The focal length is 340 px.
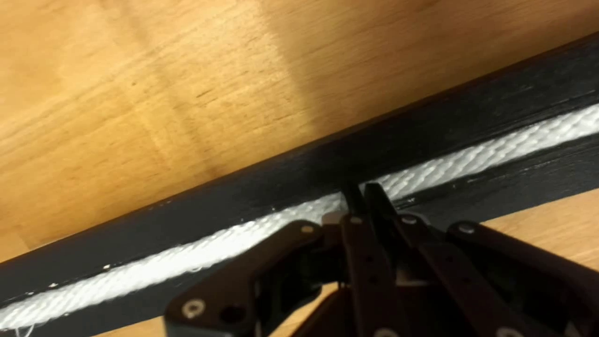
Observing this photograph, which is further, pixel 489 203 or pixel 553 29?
pixel 553 29

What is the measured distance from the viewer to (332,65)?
0.686 ft

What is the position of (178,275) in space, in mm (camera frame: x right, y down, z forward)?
(-74, 63, 206)

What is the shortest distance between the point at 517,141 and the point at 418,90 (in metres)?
0.068

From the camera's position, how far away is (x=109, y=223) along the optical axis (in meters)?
0.208

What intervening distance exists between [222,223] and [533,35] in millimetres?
202

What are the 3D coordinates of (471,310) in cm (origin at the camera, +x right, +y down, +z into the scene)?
(3.7, 3.1, 7.6)

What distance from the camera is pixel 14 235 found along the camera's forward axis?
28.4 cm

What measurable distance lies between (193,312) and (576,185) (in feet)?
0.578

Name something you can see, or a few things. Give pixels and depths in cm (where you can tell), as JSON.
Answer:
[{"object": "bar", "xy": [262, 196], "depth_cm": 18.3}, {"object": "rope", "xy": [164, 267]}]

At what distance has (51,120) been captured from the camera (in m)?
0.244

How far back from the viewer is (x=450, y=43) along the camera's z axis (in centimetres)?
19.7

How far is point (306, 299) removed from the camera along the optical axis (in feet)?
0.396

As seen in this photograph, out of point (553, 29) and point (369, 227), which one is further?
point (553, 29)

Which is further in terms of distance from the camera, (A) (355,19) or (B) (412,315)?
(A) (355,19)

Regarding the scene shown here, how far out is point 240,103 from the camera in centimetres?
22.4

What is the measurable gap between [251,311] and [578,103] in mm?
162

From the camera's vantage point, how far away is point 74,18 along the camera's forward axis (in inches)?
8.62
